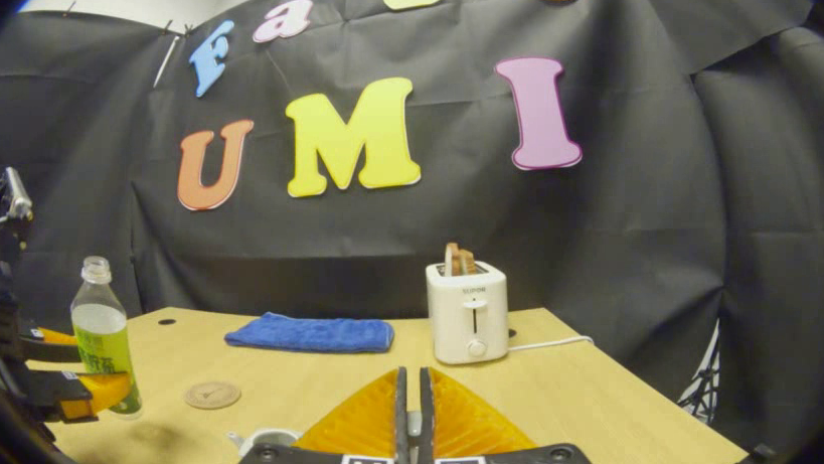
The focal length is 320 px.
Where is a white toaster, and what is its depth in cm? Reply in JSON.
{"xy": [467, 297], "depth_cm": 47.8}
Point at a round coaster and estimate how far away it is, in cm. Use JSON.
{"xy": [211, 395], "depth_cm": 33.8}
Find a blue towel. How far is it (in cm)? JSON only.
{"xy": [275, 332], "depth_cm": 60.7}
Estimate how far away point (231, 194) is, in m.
0.812
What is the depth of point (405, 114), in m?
0.734
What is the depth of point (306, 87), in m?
0.793
